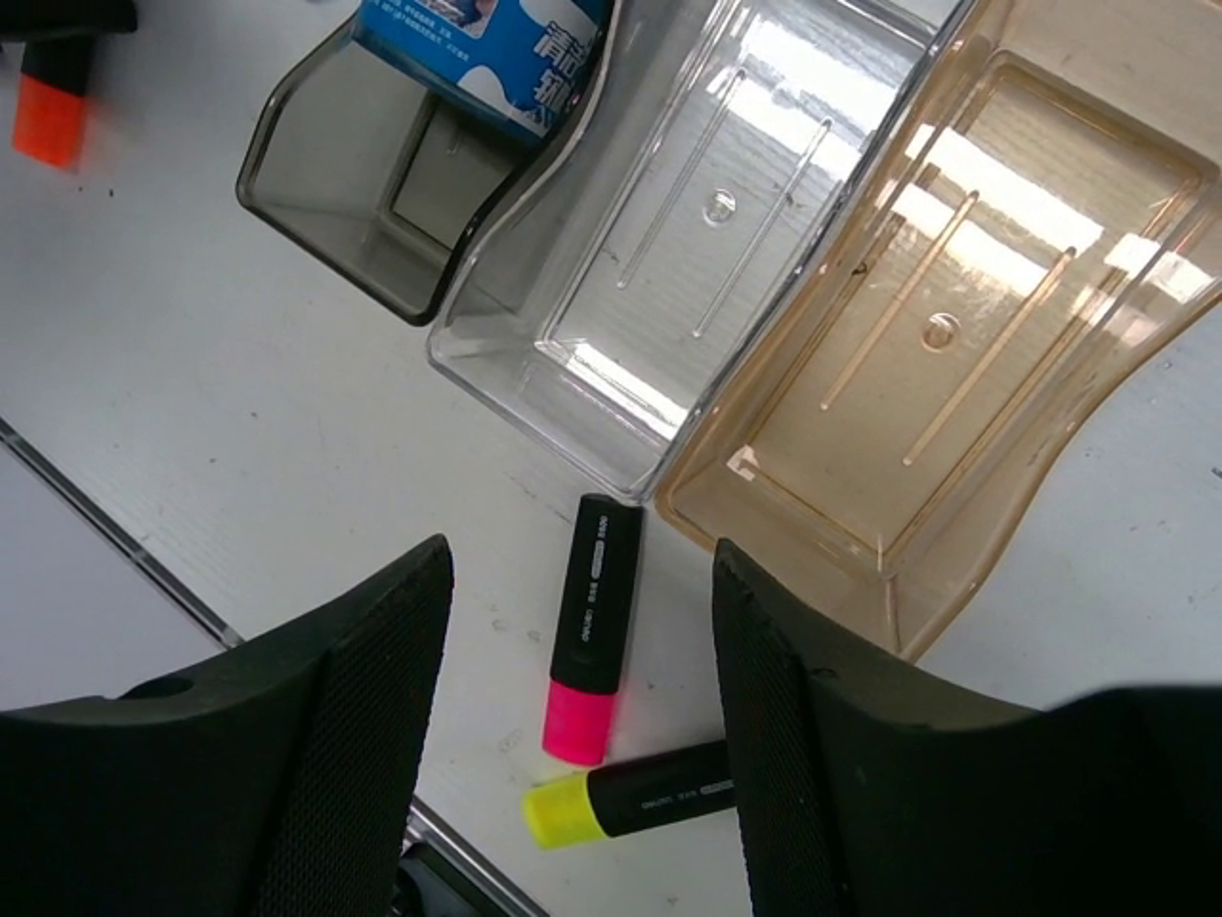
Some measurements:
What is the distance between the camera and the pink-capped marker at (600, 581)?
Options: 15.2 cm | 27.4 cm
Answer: 27.4 cm
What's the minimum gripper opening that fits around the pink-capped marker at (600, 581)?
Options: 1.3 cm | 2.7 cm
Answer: 2.7 cm
